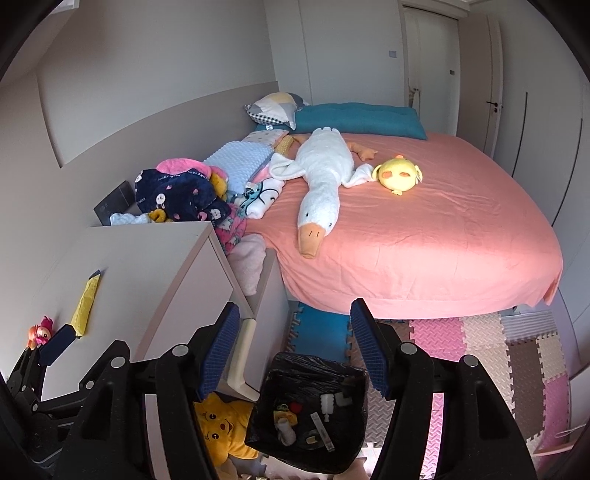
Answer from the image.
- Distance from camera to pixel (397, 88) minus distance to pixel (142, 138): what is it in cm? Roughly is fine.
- Pixel (397, 88) is farther by 139 cm.
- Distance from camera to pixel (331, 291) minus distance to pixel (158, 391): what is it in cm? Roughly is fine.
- Pixel (331, 291) is farther by 80 cm.
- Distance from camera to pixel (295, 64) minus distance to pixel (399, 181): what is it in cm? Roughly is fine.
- Pixel (295, 64) is farther by 115 cm.
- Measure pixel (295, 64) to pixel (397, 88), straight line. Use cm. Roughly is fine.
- About 126 cm.
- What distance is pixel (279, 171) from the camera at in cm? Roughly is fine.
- Its depth is about 97 cm.
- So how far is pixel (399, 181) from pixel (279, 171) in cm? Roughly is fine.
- About 53 cm.
